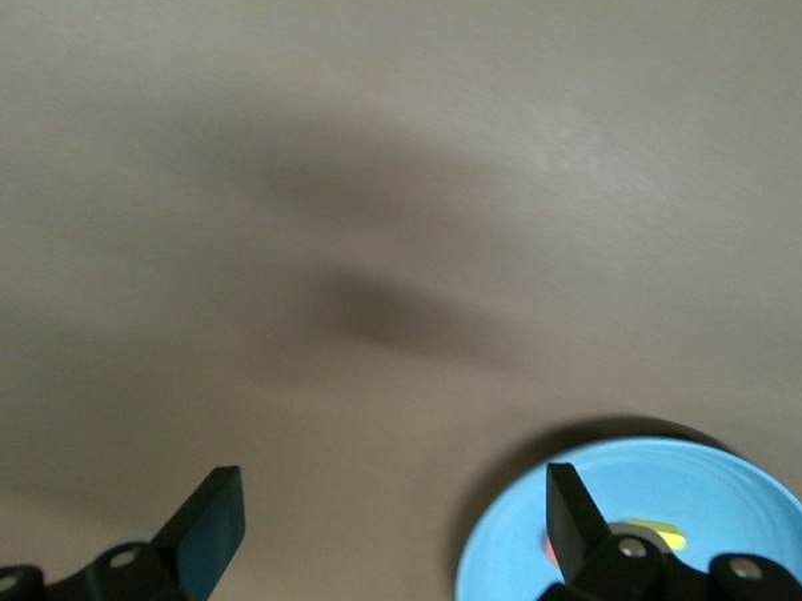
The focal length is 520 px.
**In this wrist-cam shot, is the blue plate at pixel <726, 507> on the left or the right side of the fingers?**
Right!

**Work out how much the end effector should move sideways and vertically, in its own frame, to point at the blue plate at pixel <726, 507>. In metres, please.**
Move 0.175 m right and 0.076 m down.

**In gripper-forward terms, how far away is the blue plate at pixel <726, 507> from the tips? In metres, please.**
0.107 m in the pointing direction.

